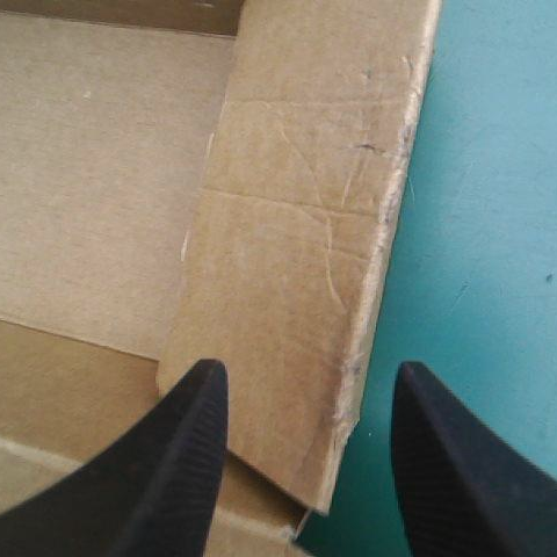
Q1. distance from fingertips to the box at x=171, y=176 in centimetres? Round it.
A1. 21 cm

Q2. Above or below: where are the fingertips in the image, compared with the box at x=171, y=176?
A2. below

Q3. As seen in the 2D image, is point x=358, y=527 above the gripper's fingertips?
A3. no

